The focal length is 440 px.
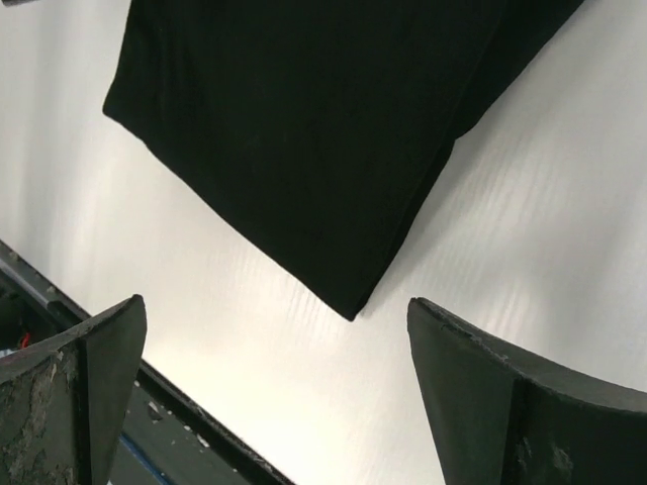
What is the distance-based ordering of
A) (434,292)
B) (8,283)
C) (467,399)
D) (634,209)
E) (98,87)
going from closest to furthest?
1. (467,399)
2. (634,209)
3. (434,292)
4. (98,87)
5. (8,283)

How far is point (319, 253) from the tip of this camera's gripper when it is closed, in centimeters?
11.1

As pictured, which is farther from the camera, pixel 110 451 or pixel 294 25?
pixel 294 25

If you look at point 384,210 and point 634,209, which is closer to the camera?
point 634,209

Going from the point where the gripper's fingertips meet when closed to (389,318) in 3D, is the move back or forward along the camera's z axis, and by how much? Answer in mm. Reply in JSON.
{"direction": "forward", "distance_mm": 90}

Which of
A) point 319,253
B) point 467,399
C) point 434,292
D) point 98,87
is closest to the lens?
point 467,399

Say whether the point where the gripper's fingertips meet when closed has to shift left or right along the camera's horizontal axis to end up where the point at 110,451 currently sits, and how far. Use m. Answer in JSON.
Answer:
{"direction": "left", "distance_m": 0.041}

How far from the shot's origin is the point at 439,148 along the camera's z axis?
215 millimetres

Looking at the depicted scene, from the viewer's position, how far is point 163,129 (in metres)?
0.330

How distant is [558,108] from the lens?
0.191 m

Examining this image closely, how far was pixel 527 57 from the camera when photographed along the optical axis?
19.4 cm

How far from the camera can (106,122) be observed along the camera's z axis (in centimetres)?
38.0

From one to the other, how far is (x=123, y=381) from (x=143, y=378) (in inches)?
11.05

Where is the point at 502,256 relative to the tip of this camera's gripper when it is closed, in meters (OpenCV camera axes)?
(0.097, -0.015, 0.057)

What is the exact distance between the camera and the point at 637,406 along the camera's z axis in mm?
66

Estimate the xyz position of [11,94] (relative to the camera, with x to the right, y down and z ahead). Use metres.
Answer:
(-0.378, -0.180, 0.496)

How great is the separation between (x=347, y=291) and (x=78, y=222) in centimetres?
31.3

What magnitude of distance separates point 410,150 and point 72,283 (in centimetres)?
38.0

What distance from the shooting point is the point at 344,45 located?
241 mm

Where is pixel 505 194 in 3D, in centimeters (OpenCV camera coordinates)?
(8.1, -2.2, 20.3)

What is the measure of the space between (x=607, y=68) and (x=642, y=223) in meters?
0.063

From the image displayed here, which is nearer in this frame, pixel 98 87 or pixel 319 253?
pixel 319 253

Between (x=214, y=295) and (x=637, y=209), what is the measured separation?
9.70 inches

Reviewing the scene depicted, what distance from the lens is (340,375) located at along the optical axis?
257mm

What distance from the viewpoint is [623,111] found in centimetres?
17.9

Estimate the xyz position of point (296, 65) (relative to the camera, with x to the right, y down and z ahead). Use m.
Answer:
(-0.017, -0.105, 0.260)

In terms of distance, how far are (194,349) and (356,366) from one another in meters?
0.142
